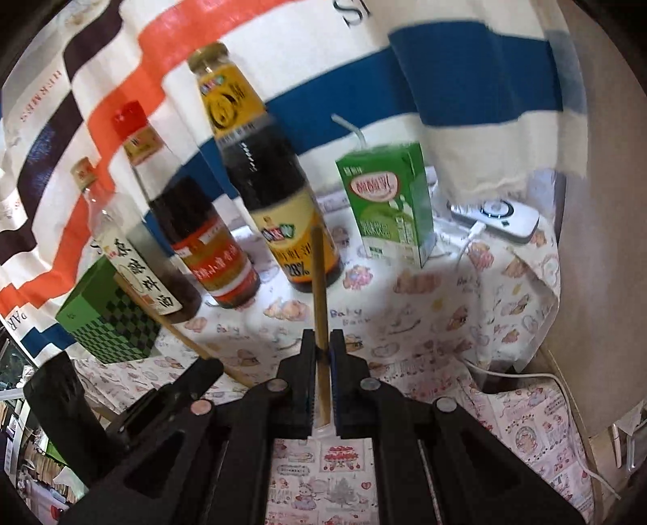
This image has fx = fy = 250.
| distant one of the spot at (266,395), the spot at (438,319) | spot at (438,319) |
| estimated depth of the spot at (172,345) (inches) | 10.8 |
| greater camera distance (the spot at (341,249), the spot at (200,166)) | spot at (341,249) |
| the spot at (467,285) distance from lens (inches) | 8.8 |
| camera-to-spot at (182,210) distance (inches) | 8.0 |
| point-to-point distance the spot at (438,319)–the spot at (467,285) (inches) | 2.0 |
